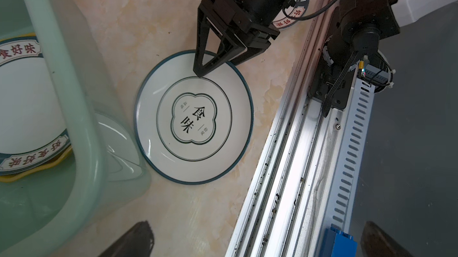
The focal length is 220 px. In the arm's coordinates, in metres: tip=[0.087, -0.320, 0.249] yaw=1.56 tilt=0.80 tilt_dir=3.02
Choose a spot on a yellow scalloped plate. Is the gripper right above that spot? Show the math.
Yellow scalloped plate: at (3, 178)
Going straight down, the gripper lands at: (235, 201)
Gap right in the image ≈ -0.285 m
Gap up in the image ≈ 0.029 m
Image right, in the arm's axes = (cos(yaw), sin(yaw)) = (cos(1.56), sin(1.56)) = (0.011, 1.000)
Image up, in the arm's axes = (-sin(yaw), cos(yaw)) = (-1.000, 0.011)
Move = gap right × image right + gap up × image up = -0.285 × (0.011, 1.000) + 0.029 × (-1.000, 0.011) = (-0.032, -0.285) m
Target = tip + move = (0.087, -0.320) + (-0.032, -0.285) = (0.055, -0.605) m
Length of the move = √((-0.032)² + (-0.285)²) = 0.287 m
Lined up (within 0.02 m)? 0.287 ≥ 0.02, so no
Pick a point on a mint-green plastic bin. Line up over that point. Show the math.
Mint-green plastic bin: at (11, 221)
Going straight down, the gripper lands at: (235, 201)
Gap right in the image ≈ -0.284 m
Gap up in the image ≈ -0.019 m
Image right, in the arm's axes = (cos(yaw), sin(yaw)) = (cos(1.56), sin(1.56)) = (0.011, 1.000)
Image up, in the arm's axes = (-sin(yaw), cos(yaw)) = (-1.000, 0.011)
Move = gap right × image right + gap up × image up = -0.284 × (0.011, 1.000) + (-0.019) × (-1.000, 0.011) = (0.016, -0.284) m
Target = tip + move = (0.087, -0.320) + (0.016, -0.284) = (0.103, -0.604) m
Length of the move = √(0.016² + (-0.284)²) = 0.284 m
Lined up before the move (within 0.02 m)? 0.284 ≥ 0.02, so no
